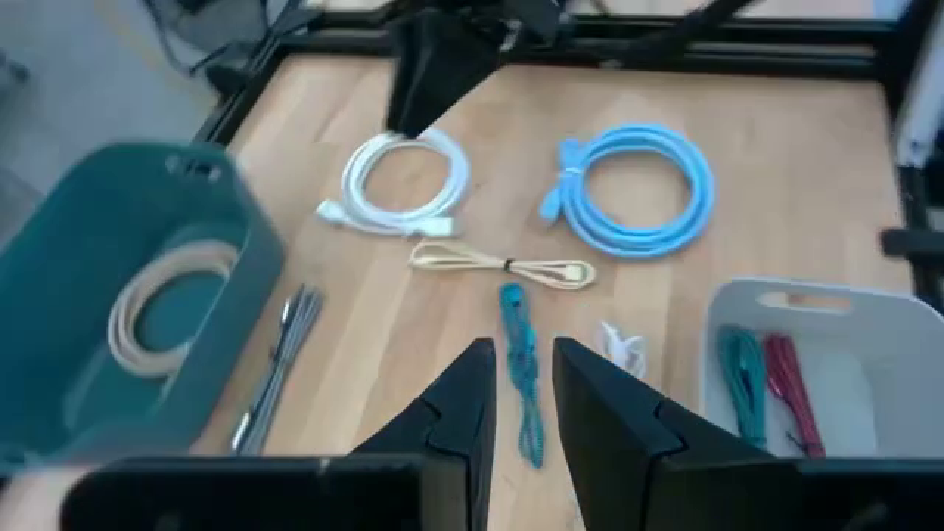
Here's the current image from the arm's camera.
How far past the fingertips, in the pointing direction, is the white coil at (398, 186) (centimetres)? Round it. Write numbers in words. forty-two centimetres
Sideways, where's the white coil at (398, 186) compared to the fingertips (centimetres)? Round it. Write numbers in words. left: ten centimetres
